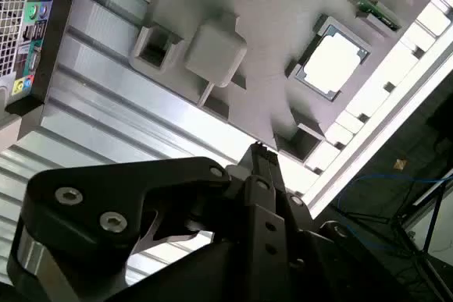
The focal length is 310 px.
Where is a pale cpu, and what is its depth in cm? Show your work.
Location: (332, 58)
Edge pixels: (314, 51), (350, 76)
Apparent size = sqrt((350 - 314)^2 + (76 - 51)^2) = 44 px
True size: about 4.3 cm
Depth = focal length * true size / apparent size = 310 * 4.3 / 44 = 30.3 cm
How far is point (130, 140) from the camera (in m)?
0.355
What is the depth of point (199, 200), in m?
0.114
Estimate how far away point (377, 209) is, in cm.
141.4
